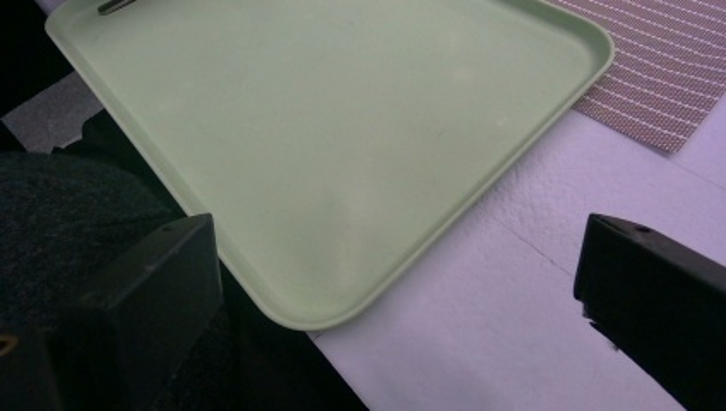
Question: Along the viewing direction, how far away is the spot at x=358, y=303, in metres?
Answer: I'd say 0.175 metres.

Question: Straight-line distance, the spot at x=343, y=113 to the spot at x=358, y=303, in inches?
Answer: Approximately 4.9 inches.

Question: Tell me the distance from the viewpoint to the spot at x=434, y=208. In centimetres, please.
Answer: It's 20.0 centimetres away.

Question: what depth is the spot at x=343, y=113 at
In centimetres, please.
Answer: Close to 24.0 centimetres.

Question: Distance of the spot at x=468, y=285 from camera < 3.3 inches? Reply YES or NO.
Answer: NO

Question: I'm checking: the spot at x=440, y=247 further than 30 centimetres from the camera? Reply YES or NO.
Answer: NO

